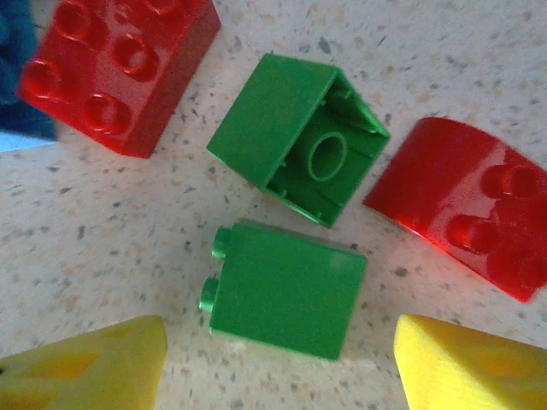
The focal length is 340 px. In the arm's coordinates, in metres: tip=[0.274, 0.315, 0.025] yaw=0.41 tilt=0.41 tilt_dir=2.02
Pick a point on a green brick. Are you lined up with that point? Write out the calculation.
Green brick: pixel (286, 290)
Going straight down, the gripper lands at: (279, 332)
Gap right in the picture ≈ 0.002 m
Gap up in the picture ≈ 0.012 m
Picture right, in the arm's axes = (cos(yaw), sin(yaw)) = (cos(0.41), sin(0.41)) = (0.917, 0.399)
Picture up, in the arm's axes = (-sin(yaw), cos(yaw)) = (-0.399, 0.917)
Move = gap right × picture right + gap up × picture up = 0.002 × (0.917, 0.399) + 0.012 × (-0.399, 0.917) = (-0.003, 0.012) m
New position = tip + move = (0.274, 0.315) + (-0.003, 0.012) = (0.271, 0.327) m
Distance to move = √((-0.003)² + 0.012²) = 0.012 m
Lined up (within 0.02 m)? 0.012 < 0.02, so yes
